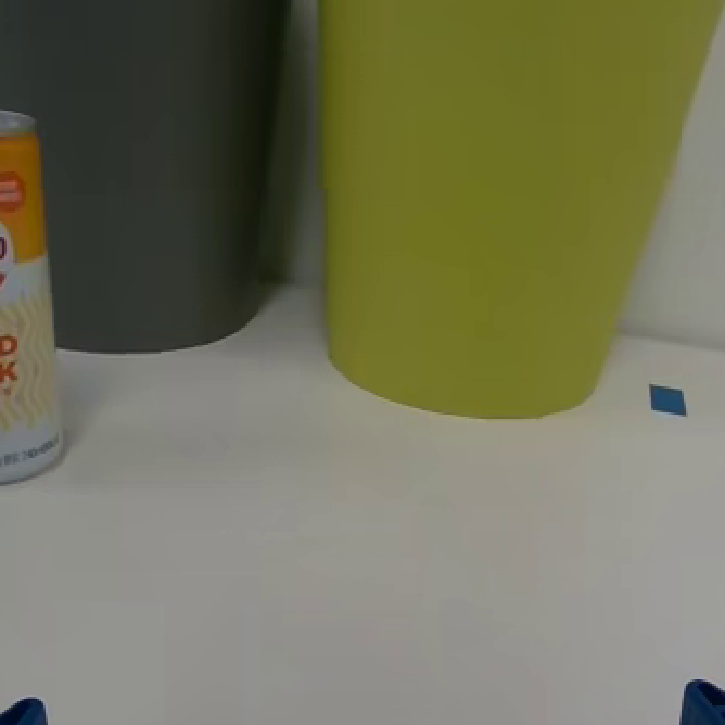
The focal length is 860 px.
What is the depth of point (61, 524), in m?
0.316
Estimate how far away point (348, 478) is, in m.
0.366
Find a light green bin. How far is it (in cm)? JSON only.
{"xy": [504, 107], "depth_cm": 35.2}
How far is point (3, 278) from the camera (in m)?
0.298
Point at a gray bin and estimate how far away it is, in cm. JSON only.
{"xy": [146, 35], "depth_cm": 38.1}
